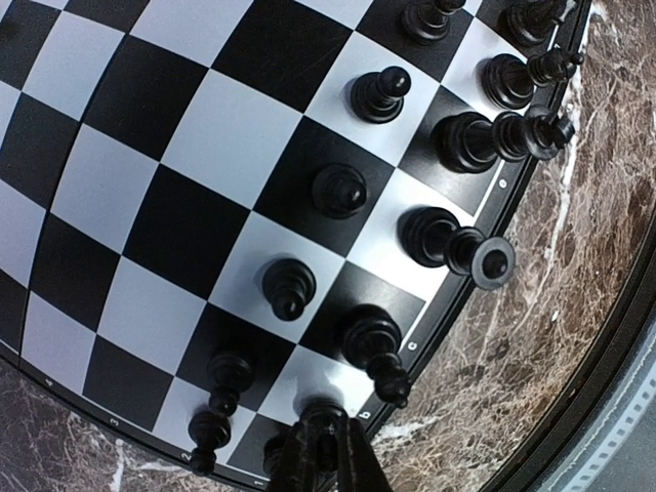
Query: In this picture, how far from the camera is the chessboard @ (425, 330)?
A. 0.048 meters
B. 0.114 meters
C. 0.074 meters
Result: B.
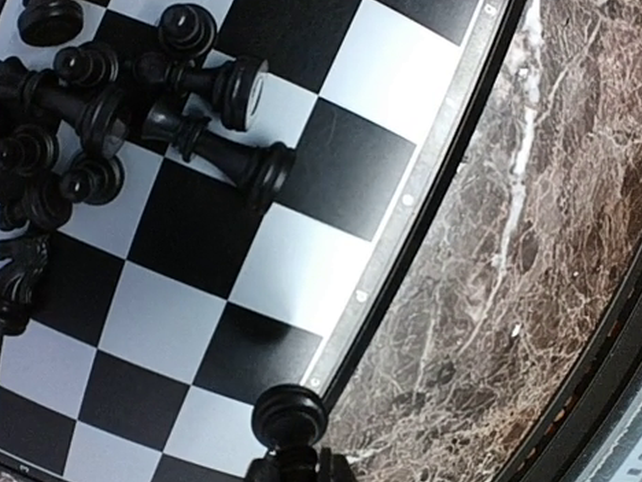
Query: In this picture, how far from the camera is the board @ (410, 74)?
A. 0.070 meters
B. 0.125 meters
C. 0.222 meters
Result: B.
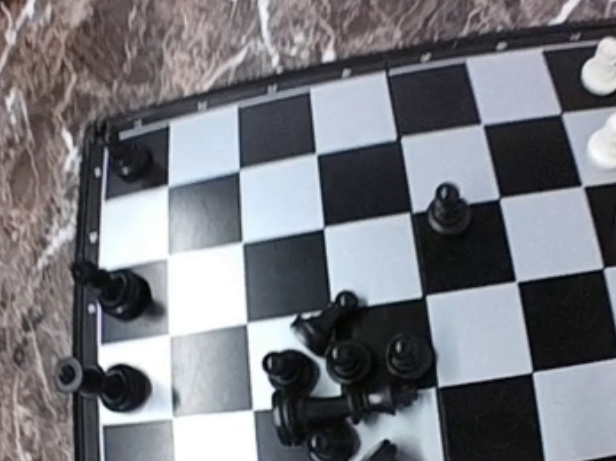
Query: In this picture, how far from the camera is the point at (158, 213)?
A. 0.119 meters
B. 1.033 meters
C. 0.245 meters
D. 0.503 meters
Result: C.
